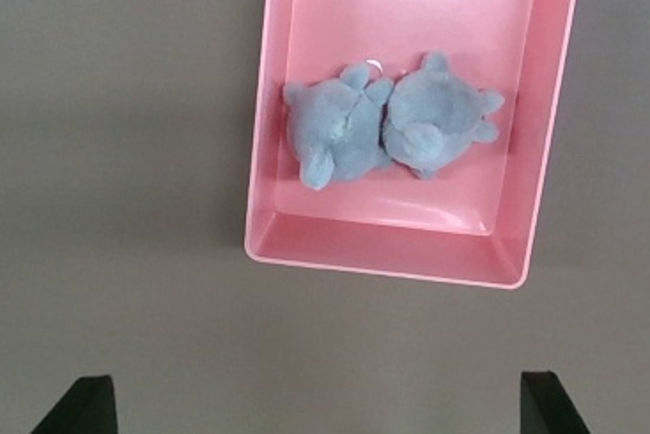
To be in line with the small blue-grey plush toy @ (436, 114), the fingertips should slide 7.7 centimeters to the right.
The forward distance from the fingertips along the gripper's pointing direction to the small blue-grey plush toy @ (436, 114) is 43.0 centimeters.
